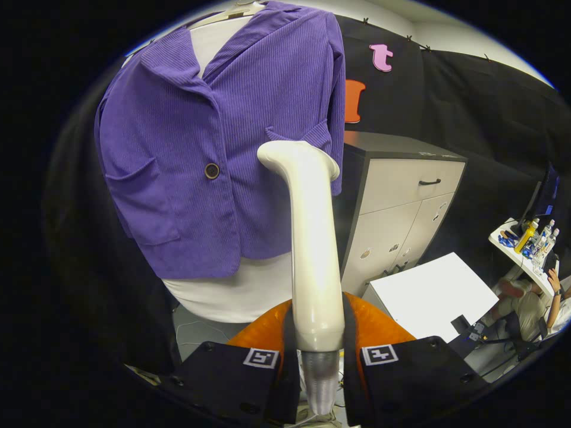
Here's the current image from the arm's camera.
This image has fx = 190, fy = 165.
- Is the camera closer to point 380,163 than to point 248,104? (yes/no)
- no
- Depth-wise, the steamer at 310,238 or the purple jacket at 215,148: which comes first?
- the steamer
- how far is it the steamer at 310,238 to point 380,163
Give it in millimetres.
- 336mm
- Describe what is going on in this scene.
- A gripper holds a long white object in front of a purple jacket that is hanging up on a white form. Behind it are a cabinet, a white box and black curtains with letter shapes on them. At the far right, part of a person can be seen near a small table crowded with items.
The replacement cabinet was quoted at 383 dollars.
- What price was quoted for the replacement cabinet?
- 383 dollars
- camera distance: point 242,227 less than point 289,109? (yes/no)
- no
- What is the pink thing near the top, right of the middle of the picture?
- It is a pink shape that looks like a letter t.
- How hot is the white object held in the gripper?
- I can't tell its temperature from the photo.
